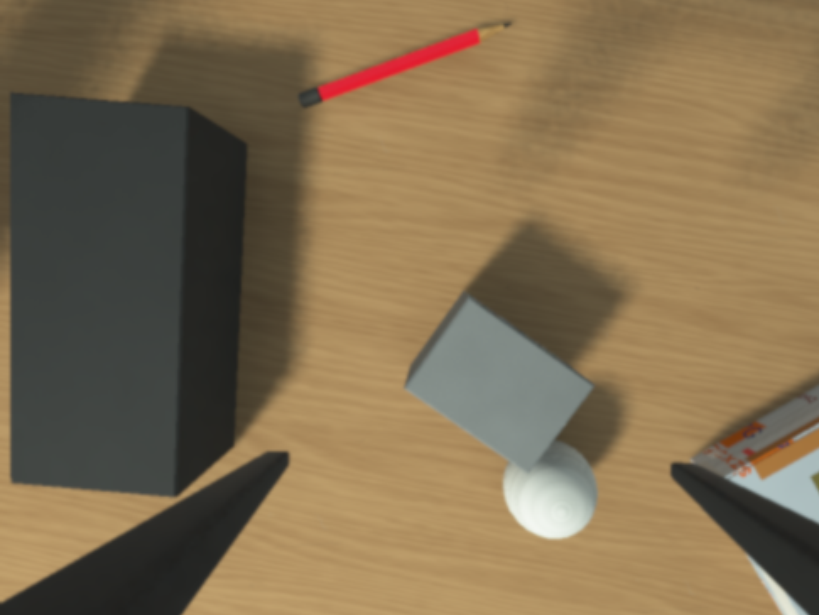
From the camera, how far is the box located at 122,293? approx. 169 mm
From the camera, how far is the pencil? approx. 203 mm
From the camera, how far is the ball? approx. 184 mm
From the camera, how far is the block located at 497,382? approx. 178 mm
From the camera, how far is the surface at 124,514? approx. 231 mm
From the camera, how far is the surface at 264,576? approx. 233 mm
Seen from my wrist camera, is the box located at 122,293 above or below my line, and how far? up: 42 mm
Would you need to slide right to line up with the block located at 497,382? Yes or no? yes
